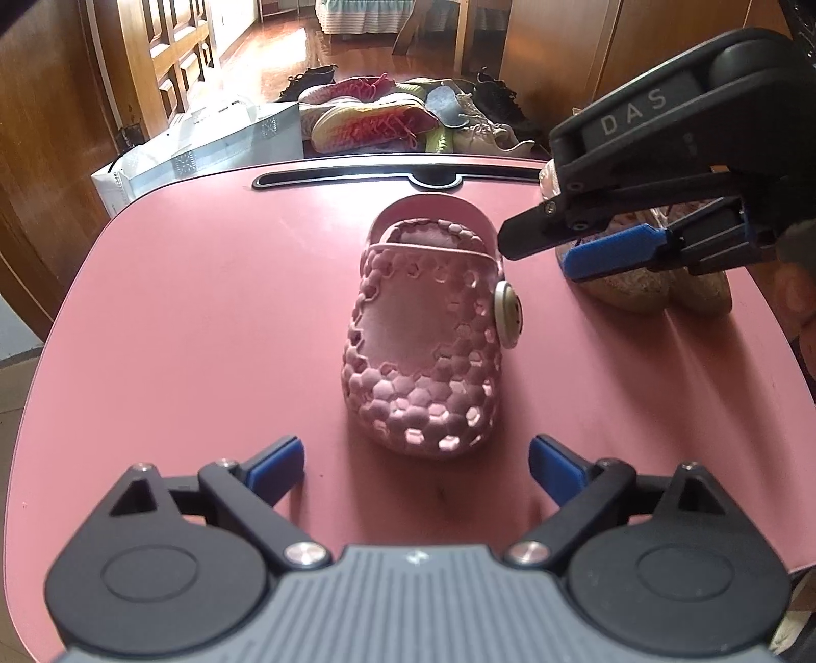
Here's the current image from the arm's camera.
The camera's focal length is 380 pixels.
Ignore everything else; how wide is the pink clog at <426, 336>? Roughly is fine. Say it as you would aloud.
seven centimetres

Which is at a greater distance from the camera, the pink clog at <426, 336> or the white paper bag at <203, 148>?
the white paper bag

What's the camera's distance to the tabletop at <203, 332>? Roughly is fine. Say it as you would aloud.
nineteen centimetres

